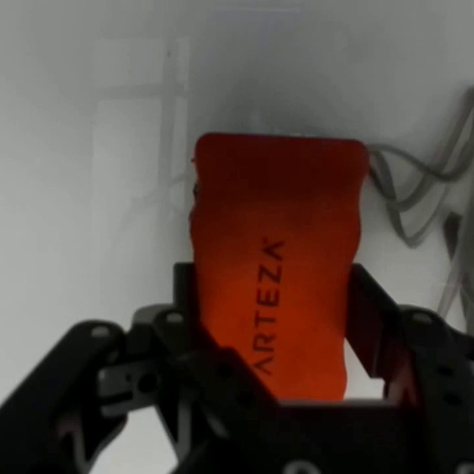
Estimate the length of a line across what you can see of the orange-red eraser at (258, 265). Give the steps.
Physical span ≈ 4.8 cm
Opposite edges: (194, 262), (348, 271)
Span in pixels = √((348 - 194)² + (271 - 262)²) = 154 px
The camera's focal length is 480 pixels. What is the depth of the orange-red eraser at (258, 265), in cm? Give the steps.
Distance from the camera = focal length × physical span / span in pixels = 480 × 4.8 / 154 = 15.0 cm
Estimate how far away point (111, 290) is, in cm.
19.8
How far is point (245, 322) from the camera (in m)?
0.153
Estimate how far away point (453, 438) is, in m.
0.076
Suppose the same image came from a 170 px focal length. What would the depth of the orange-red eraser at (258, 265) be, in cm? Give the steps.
Distance from the camera = focal length × physical span / span in pixels = 170 × 4.8 / 154 = 5.3 cm
